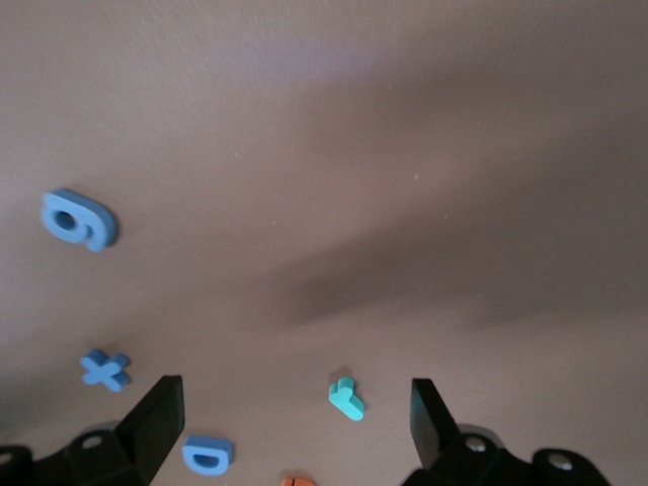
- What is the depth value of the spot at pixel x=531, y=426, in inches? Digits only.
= 9.1
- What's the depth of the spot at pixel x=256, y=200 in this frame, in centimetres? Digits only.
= 18.8
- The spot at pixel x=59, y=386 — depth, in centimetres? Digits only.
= 25.7
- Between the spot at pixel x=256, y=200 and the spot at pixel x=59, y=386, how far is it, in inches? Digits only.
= 7.7
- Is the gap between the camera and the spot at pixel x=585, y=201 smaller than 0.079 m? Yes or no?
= No
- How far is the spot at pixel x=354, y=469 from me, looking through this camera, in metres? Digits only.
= 0.263
